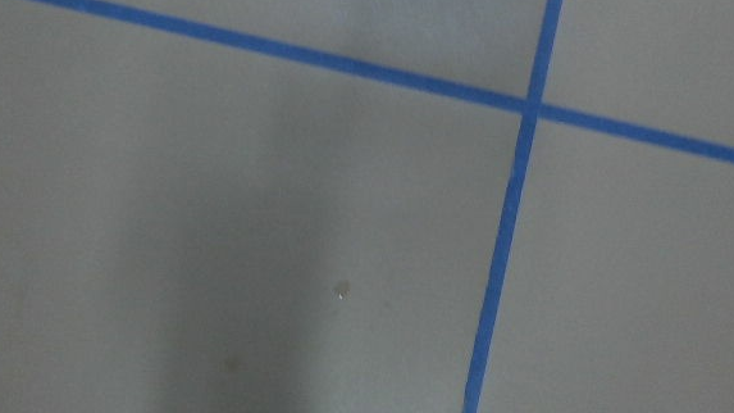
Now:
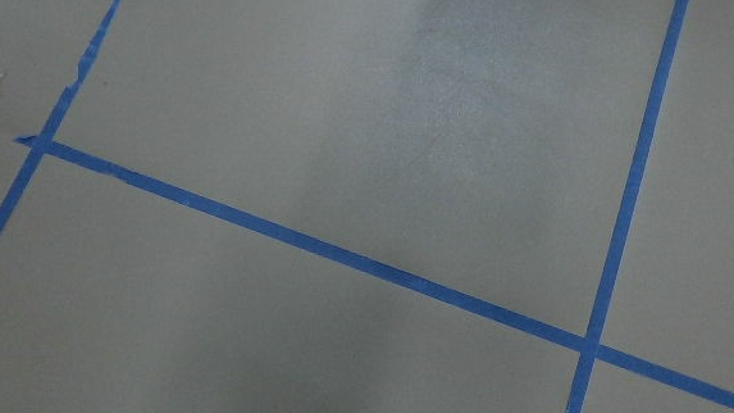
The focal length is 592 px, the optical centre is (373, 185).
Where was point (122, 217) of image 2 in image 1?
[14, 32]
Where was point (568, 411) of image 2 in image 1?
[511, 173]
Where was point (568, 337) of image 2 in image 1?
[508, 101]
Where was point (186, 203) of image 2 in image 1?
[81, 8]
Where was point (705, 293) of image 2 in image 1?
[649, 37]
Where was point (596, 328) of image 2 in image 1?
[536, 88]
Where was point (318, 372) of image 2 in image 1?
[251, 166]
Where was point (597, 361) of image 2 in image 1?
[540, 119]
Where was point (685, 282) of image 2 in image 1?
[629, 29]
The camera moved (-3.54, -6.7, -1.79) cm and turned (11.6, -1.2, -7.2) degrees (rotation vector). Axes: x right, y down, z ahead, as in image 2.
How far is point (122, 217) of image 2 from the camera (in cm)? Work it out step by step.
Same point in image 1: (14, 32)
Lens distortion: small
Corrected for the turn = (14, 32) rotated by (-11.6, 1.2, 7.2) degrees = (57, 115)
Shift in y = 115 - 217 = -102 px
Pixels from centre = 115 - 185 = -70 px
Depth = (focal length * move down - pixels from centre * move ahead) / shift = (592 * (-6.7) - (-70) * (-1.79)) / (-102) = (-3966.4 - 125.3) / (-102) = -4091.7 / (-102) = 40.1 cm
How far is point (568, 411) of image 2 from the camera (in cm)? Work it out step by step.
Same point in image 1: (511, 173)
Lens distortion: small
Corrected for the turn = (511, 173) rotated by (-11.6, 1.2, 7.2) degrees = (520, 313)
Shift in y = 313 - 411 = -98 px
Pixels from centre = 313 - 185 = 128 px
Depth = (focal length * move down - pixels from centre * move ahead) / shift = (592 * (-6.7) - 128 * (-1.79)) / (-98) = (-3966.4 - (-229.12)) / (-98) = -3737.28 / (-98) = 38.1 cm
